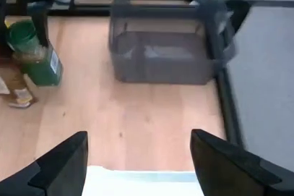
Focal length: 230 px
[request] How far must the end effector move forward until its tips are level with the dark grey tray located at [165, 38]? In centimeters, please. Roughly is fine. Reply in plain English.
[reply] Looking down the gripper's axis, the fingertips are behind the dark grey tray located at [165, 38] by 39 centimeters.
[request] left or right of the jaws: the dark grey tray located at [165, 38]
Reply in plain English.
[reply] Relative to the end effector, the dark grey tray located at [165, 38] falls on the right.
